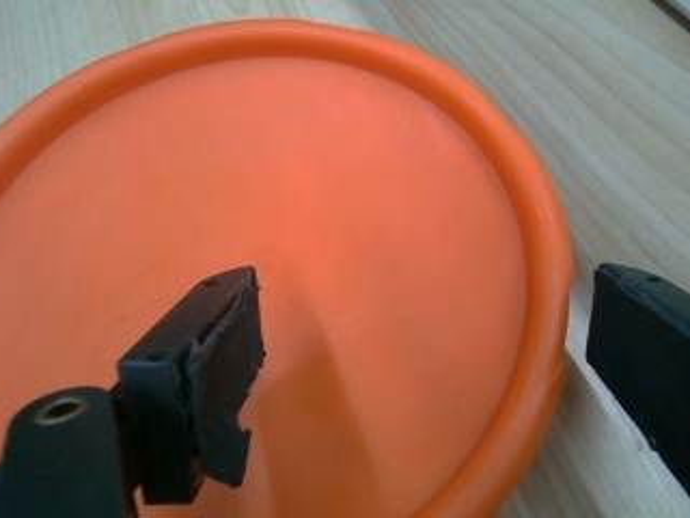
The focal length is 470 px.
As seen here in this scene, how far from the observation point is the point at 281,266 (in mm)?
108

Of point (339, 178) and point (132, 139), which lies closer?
point (339, 178)

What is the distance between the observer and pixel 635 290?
74 mm

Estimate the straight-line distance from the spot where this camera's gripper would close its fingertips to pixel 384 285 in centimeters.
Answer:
1.6

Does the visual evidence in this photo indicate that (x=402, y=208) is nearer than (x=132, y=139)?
Yes

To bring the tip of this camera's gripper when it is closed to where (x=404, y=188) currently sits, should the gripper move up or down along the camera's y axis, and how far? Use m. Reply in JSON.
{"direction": "up", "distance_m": 0.024}

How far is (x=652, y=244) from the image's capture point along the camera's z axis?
0.112 metres

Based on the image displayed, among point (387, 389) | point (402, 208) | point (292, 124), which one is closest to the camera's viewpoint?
point (387, 389)

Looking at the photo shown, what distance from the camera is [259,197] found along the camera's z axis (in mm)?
122

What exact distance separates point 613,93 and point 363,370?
4.50 inches

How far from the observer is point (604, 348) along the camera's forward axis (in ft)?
0.265

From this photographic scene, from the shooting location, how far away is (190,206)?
0.408 feet

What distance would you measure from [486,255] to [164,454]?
0.069 metres

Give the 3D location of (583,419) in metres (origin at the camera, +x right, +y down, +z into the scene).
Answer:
(0.052, 0.035, 0.098)

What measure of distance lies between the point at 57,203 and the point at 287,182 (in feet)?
0.205

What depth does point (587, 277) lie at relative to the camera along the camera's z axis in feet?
0.347

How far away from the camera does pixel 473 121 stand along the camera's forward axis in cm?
11.6

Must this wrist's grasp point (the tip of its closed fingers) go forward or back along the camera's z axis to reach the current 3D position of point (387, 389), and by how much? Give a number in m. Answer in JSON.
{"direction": "back", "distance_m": 0.021}

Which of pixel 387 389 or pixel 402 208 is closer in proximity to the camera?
pixel 387 389

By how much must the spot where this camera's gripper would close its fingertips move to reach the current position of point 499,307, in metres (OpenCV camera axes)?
(0.012, 0.003, -0.019)

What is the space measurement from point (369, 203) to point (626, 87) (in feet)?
0.300

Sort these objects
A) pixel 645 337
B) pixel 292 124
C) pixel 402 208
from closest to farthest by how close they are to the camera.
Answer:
pixel 645 337, pixel 402 208, pixel 292 124

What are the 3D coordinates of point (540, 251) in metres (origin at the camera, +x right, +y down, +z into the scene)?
(0.039, -0.002, 0.091)

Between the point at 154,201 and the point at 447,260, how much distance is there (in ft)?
0.256

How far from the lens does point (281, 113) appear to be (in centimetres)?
13.9

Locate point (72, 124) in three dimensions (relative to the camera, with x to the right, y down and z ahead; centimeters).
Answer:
(-8.3, -4.1, 15.1)

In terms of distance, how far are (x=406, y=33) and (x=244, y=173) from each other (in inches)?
3.15
